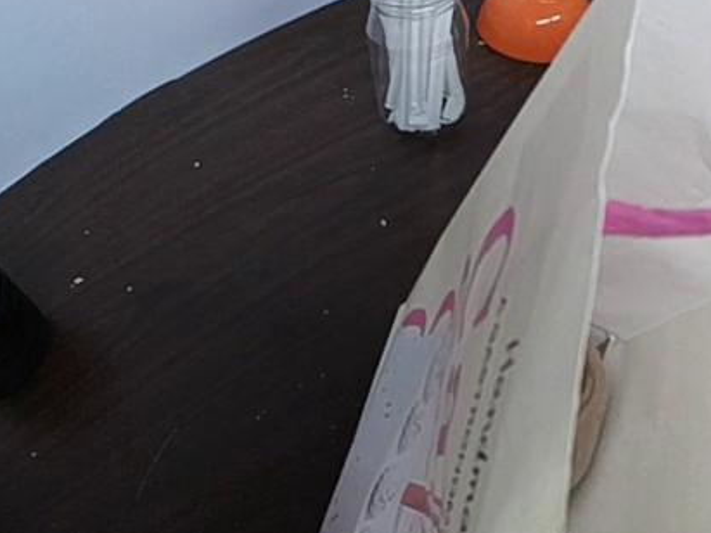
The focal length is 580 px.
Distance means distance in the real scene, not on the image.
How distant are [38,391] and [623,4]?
1.467 ft

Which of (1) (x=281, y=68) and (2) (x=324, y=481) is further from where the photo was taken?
(1) (x=281, y=68)

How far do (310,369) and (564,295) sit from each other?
314mm

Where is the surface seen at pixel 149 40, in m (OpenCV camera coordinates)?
(-0.206, -0.222, 0.526)

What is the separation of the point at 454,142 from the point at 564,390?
40.7 centimetres

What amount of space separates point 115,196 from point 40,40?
170mm

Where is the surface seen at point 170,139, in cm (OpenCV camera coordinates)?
(-17.0, -11.7, 51.0)

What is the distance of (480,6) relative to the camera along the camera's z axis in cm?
54.9

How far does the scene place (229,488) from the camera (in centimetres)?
33.6

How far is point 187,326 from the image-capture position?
1.320ft

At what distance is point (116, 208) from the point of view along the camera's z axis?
47.7 cm

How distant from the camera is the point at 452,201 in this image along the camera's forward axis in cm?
42.0

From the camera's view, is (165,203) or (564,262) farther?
(165,203)

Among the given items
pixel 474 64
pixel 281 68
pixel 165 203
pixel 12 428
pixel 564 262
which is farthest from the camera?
pixel 281 68

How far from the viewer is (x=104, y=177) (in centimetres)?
50.1

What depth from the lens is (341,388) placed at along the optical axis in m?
0.358

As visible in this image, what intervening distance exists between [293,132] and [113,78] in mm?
209

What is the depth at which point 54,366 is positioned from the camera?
40.6 cm

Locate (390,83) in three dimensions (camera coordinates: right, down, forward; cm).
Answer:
(2.4, -13.9, 43.0)

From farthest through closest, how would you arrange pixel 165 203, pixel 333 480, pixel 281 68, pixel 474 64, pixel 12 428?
pixel 281 68, pixel 474 64, pixel 165 203, pixel 12 428, pixel 333 480

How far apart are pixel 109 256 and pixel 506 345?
17.01 inches

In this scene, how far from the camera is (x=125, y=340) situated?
405 mm

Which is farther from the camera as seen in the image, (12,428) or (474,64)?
(474,64)
